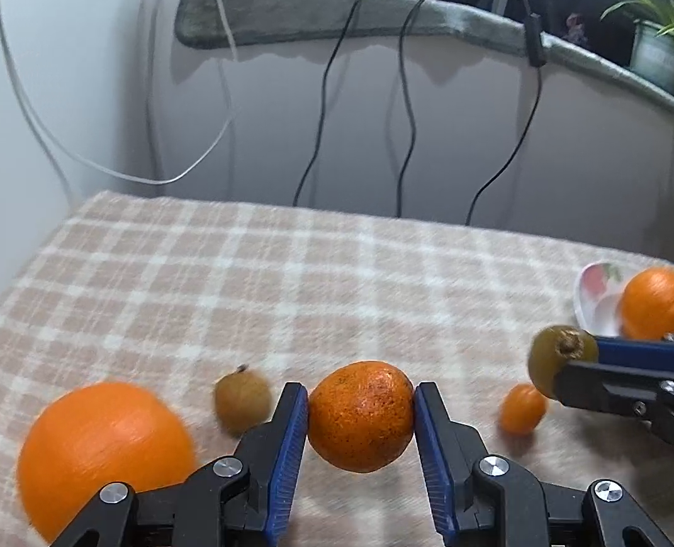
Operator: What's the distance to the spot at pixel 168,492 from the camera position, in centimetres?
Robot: 7.1 centimetres
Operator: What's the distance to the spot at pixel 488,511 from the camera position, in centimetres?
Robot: 6.4 centimetres
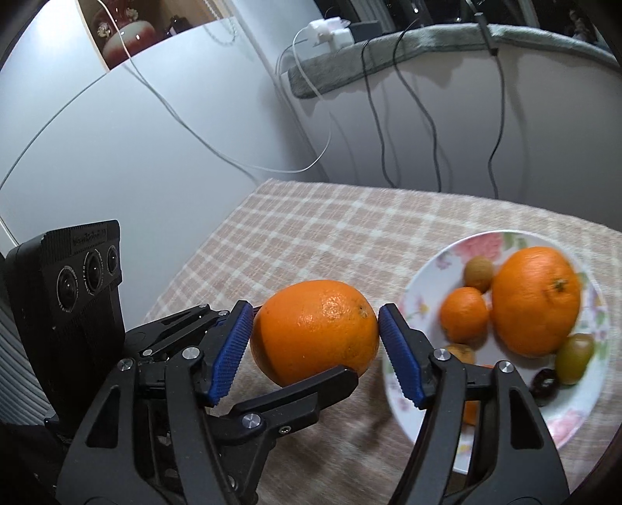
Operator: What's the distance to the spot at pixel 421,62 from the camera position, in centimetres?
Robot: 26.7 centimetres
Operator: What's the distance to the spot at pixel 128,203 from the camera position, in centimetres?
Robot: 31.2 centimetres
